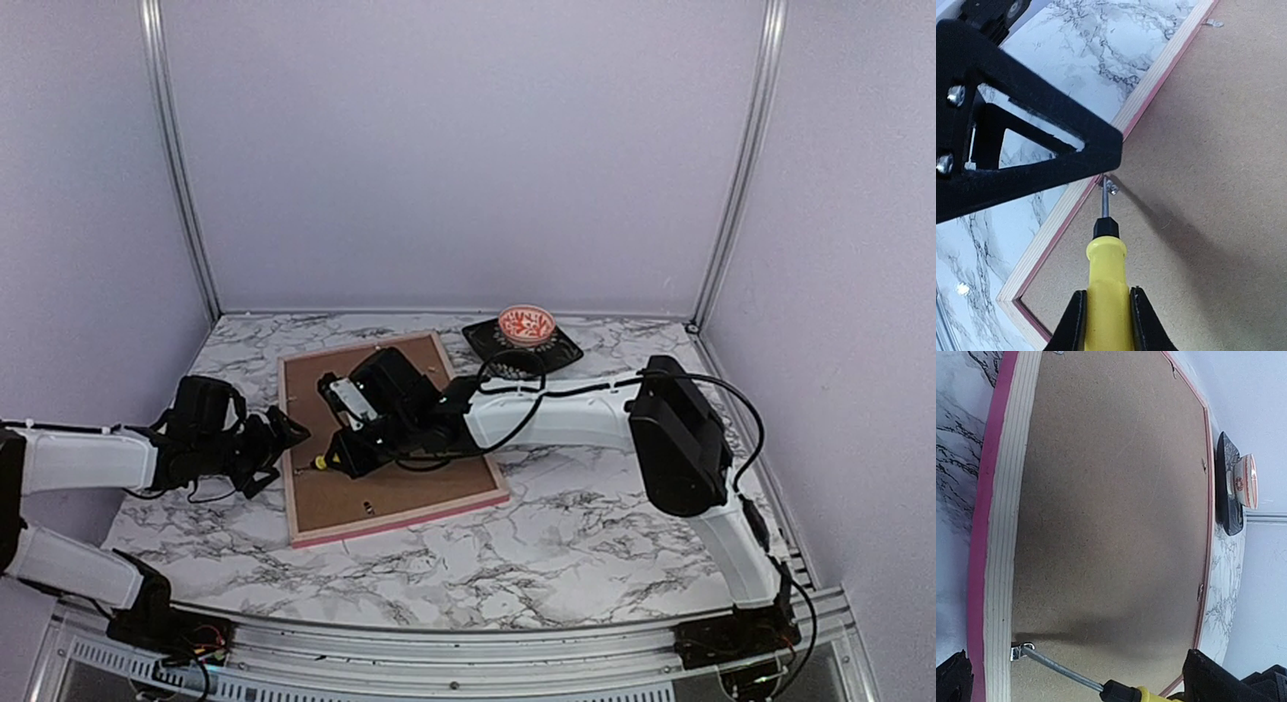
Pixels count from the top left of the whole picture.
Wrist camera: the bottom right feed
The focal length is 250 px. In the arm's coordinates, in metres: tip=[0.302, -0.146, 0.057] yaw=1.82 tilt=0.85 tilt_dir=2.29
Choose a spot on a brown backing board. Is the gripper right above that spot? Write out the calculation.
Brown backing board: pixel (1114, 502)
Spot straight below the gripper: (1020, 637)
Error right in the image ≈ 0.079 m
Error up in the image ≈ 0.070 m
Image right, in the arm's axes = (cos(yaw), sin(yaw)) = (cos(1.82), sin(1.82)) = (-0.247, 0.969)
Image up, in the arm's axes = (-sin(yaw), cos(yaw)) = (-0.969, -0.247)
Move = error right × image right + error up × image up = 0.079 × (-0.247, 0.969) + 0.070 × (-0.969, -0.247) = (-0.087, 0.059) m
Target = tip + move = (0.302, -0.146) + (-0.087, 0.059) = (0.215, -0.087) m
Distance to move = √((-0.087)² + 0.059²) = 0.105 m
Lined up (within 0.02 m)? 0.105 ≥ 0.02, so no
